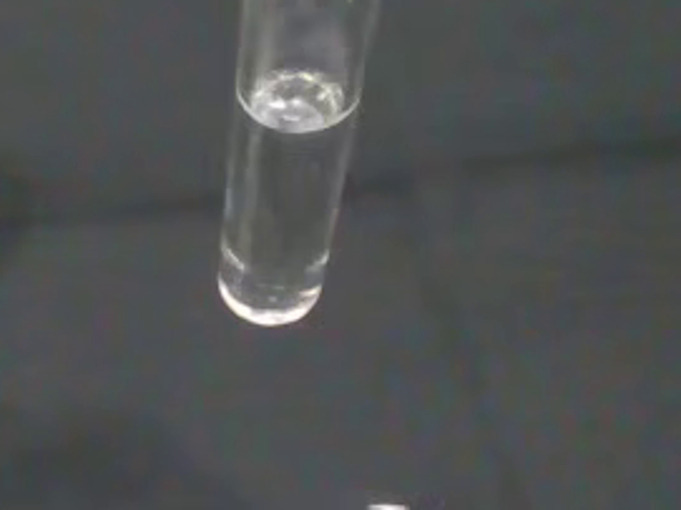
Question: 1000 mm: is the spot at pixel x=23, y=375 farther than that from the camera?
Answer: no

Question: Can you tell how far the spot at pixel x=89, y=390 is from the camera in millimetres? Reply in plain English.
Answer: From where the picture was taken, the spot at pixel x=89, y=390 is about 471 mm away.

Question: How far does the spot at pixel x=94, y=270 lie from the point of view of this shot in millimetres? Reply in plain English.
Answer: The distance between the lens and the spot at pixel x=94, y=270 is 505 mm.

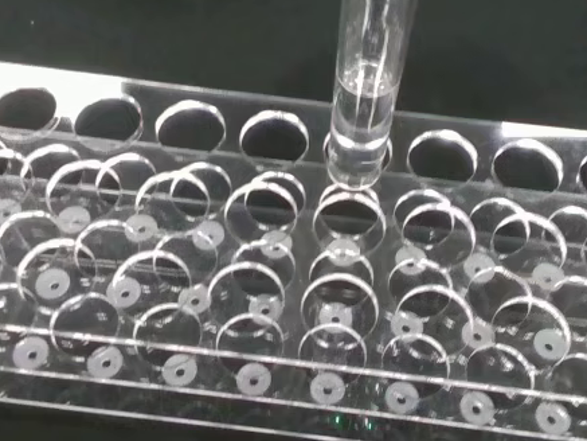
Question: 500 mm: is the spot at pixel x=143, y=153 farther than that from the camera?
Answer: no

Question: Can you tell how far the spot at pixel x=140, y=116 is from the camera in millimetres? Reply in plain English.
Answer: From where the picture was taken, the spot at pixel x=140, y=116 is about 234 mm away.

Question: How far does the spot at pixel x=7, y=408 lie from the point of view of this shot in millimetres? Reply in plain English.
Answer: The distance between the lens and the spot at pixel x=7, y=408 is 261 mm.

